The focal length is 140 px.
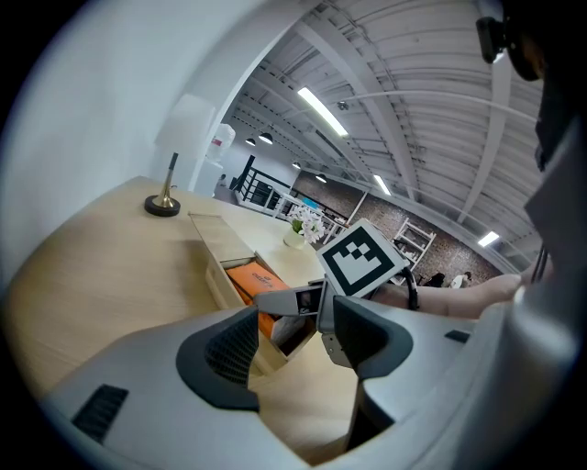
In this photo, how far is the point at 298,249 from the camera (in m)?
0.69

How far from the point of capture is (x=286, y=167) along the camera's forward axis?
206.14 inches

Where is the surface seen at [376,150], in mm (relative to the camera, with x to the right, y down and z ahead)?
(2045, -2094, 2863)

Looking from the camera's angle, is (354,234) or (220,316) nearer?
(220,316)

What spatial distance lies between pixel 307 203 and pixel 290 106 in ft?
8.71

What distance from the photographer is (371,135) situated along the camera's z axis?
244.8cm

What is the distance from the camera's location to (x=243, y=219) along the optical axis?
2.213 ft

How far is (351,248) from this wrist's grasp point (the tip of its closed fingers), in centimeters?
6.4

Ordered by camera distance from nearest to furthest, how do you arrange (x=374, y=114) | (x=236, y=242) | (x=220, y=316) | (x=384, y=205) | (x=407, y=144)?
1. (x=220, y=316)
2. (x=236, y=242)
3. (x=374, y=114)
4. (x=407, y=144)
5. (x=384, y=205)

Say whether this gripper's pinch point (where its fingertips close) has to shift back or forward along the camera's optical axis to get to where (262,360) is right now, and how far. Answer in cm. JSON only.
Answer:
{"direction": "forward", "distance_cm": 4.5}

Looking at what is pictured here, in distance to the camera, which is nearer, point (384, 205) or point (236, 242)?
point (236, 242)

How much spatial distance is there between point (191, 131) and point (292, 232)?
54.9cm

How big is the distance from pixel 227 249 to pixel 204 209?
0.38m

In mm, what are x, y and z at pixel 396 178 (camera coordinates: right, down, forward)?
(2987, -1615, 3366)

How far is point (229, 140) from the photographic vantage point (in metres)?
1.33

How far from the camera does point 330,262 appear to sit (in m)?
0.13

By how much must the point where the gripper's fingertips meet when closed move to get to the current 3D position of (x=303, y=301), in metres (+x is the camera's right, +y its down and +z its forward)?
(0.001, 0.023, 0.036)

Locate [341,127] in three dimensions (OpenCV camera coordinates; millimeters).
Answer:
(776, -1768, 1899)

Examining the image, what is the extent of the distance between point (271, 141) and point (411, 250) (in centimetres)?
547.5

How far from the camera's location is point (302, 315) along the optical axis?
0.458ft

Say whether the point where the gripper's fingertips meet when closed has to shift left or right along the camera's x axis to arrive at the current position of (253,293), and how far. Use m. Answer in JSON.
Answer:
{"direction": "left", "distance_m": 0.068}

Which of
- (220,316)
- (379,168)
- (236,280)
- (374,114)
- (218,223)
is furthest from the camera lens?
(379,168)

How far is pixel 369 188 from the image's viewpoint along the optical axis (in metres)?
4.48

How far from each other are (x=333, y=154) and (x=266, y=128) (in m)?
2.62

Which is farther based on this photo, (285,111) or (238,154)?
(238,154)

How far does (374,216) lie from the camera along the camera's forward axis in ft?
14.07

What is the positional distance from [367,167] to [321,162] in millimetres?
1675
